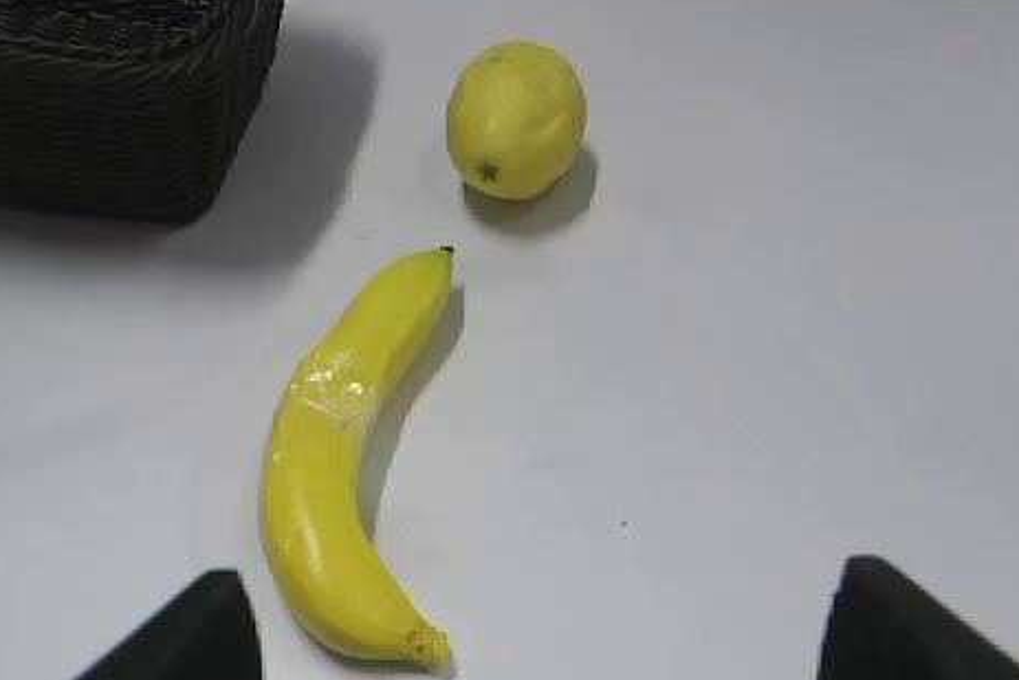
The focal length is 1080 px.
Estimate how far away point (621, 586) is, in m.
0.371
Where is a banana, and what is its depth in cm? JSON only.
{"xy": [344, 469], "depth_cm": 37.5}
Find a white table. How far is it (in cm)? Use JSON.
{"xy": [907, 340], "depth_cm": 44.3}
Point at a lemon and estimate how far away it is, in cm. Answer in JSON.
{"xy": [520, 117], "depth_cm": 45.4}
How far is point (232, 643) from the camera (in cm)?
10.8
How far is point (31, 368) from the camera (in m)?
0.424
